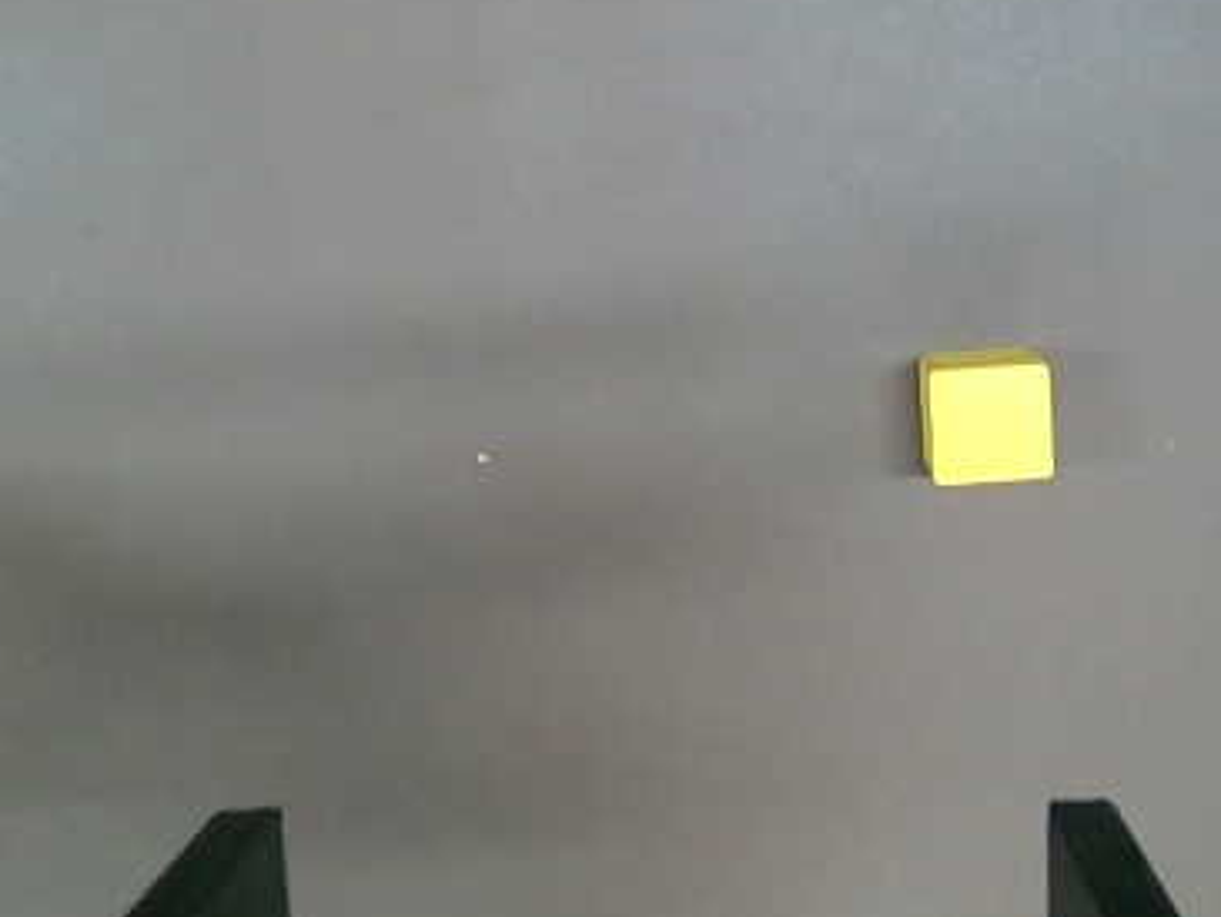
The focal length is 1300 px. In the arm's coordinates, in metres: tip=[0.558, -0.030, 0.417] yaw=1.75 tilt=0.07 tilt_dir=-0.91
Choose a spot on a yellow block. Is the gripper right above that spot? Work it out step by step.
Yellow block: at (988, 399)
Going straight down, the gripper lands at: (776, 353)
Gap right in the image ≈ 0.089 m
Gap up in the image ≈ -0.014 m
Image right, in the arm's axes = (cos(yaw), sin(yaw)) = (cos(1.75), sin(1.75)) = (-0.178, 0.984)
Image up, in the arm's axes = (-sin(yaw), cos(yaw)) = (-0.984, -0.178)
Move = gap right × image right + gap up × image up = 0.089 × (-0.178, 0.984) + (-0.014) × (-0.984, -0.178) = (-0.002, 0.090) m
New position = tip + move = (0.558, -0.030) + (-0.002, 0.090) = (0.556, 0.060) m
Distance to move = √((-0.002)² + 0.090²) = 0.090 m
Lined up (within 0.02 m)? 0.090 ≥ 0.02, so no
